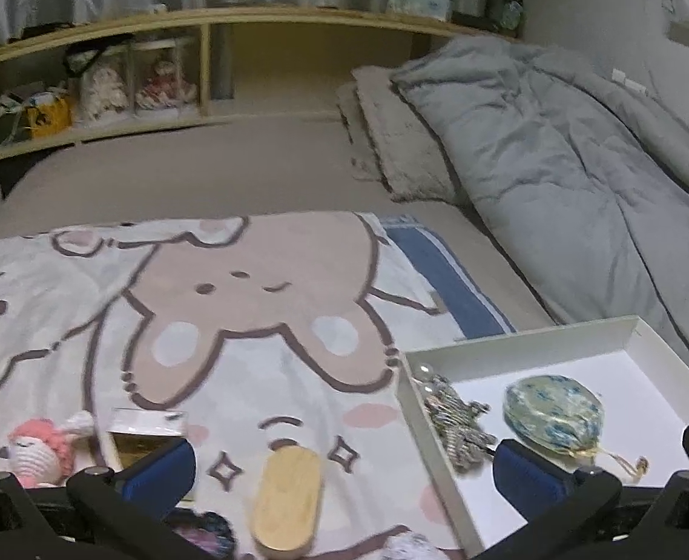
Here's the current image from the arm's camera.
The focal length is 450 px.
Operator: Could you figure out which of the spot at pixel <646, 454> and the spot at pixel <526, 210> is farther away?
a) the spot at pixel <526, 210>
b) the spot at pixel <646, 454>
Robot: a
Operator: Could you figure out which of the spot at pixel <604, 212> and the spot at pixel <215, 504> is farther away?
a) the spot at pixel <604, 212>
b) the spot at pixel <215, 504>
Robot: a
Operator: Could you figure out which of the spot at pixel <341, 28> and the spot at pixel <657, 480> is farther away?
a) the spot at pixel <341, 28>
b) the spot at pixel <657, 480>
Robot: a
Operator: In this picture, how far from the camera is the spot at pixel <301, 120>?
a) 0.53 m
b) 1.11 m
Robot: b
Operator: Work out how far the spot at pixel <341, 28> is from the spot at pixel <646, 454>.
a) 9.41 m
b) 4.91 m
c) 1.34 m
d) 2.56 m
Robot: c
